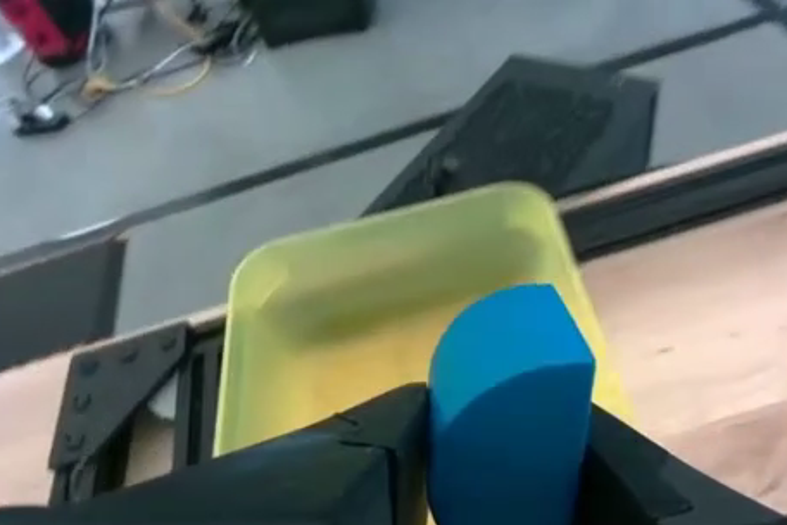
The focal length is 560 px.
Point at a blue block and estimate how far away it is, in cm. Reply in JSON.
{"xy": [513, 365], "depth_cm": 7.7}
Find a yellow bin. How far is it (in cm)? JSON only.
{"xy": [351, 292], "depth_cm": 26.0}
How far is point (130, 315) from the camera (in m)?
1.627
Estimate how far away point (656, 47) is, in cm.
187.3
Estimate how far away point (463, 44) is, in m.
2.142
